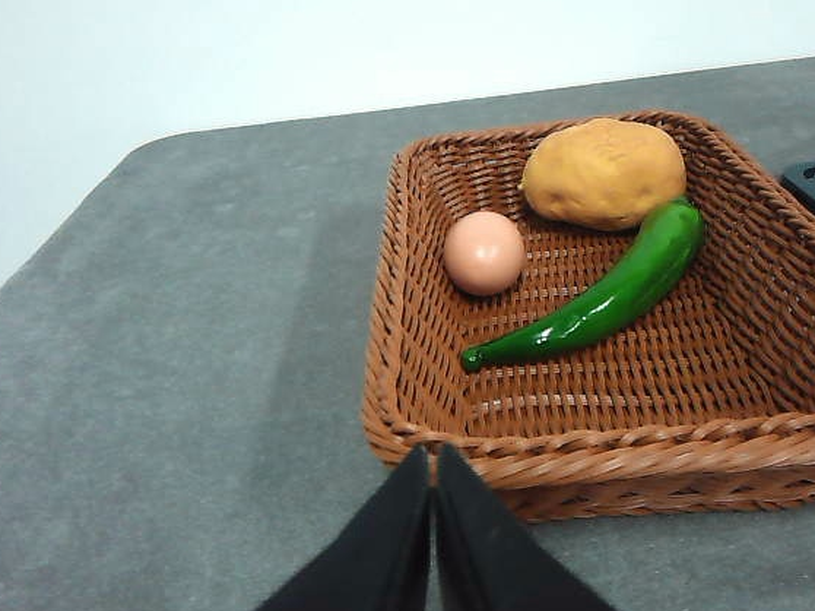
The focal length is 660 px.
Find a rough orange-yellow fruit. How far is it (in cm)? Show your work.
Pixel: (595, 173)
Endpoints: (528, 163), (684, 185)
Span in pixels = √((684 - 528)² + (185 - 163)²) = 158 px
Real span ≈ 8.9 cm
Depth = focal length × real span / span in pixels = 660 × 8.9 / 158 = 37.2 cm
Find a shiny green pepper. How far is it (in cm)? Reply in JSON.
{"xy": [653, 263], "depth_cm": 32.7}
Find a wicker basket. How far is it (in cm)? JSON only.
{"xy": [741, 398], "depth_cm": 28.1}
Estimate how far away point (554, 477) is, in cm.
19.6
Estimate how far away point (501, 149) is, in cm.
42.9
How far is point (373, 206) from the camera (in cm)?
50.1
